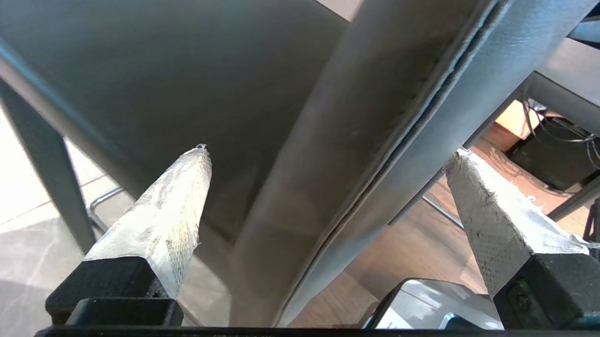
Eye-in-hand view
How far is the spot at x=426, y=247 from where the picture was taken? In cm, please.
97.8 cm
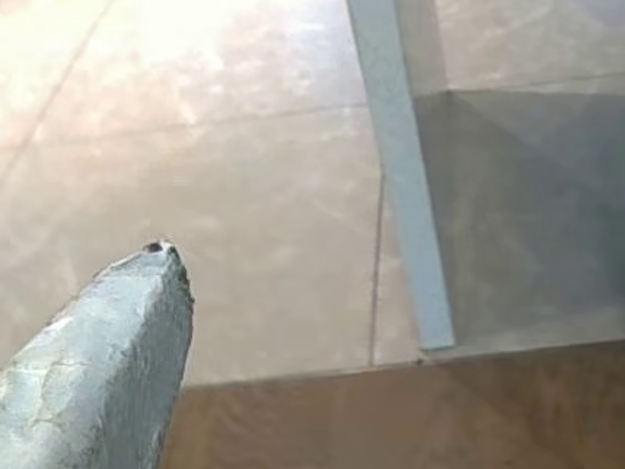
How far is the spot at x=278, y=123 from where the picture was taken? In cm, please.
153.8 cm
